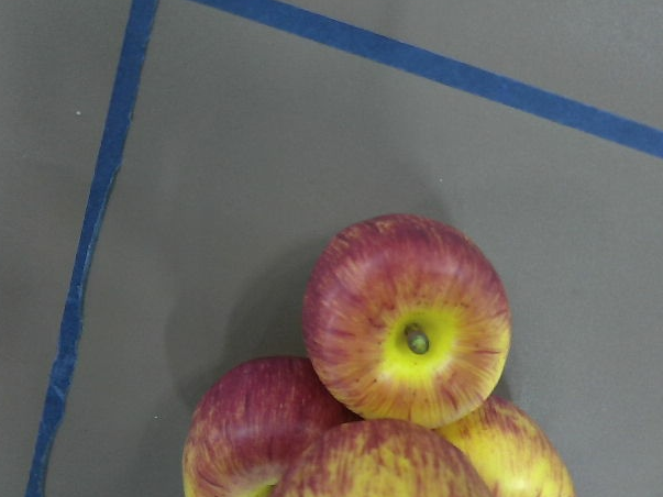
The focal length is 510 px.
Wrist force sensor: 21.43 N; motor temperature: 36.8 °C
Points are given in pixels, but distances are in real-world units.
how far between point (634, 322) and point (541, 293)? ~4.3 cm.
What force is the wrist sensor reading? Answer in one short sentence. The wrist force sensor reads 21.43 N.
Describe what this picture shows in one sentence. A group of red and yellow apples sits on a plain grey surface marked with strips of blue tape.
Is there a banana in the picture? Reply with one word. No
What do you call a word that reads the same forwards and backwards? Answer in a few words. A palindrome
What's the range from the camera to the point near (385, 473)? ~11.6 cm.
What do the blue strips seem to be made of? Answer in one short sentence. They seem to be made of adhesive tape.
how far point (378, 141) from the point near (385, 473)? ~12.6 cm.
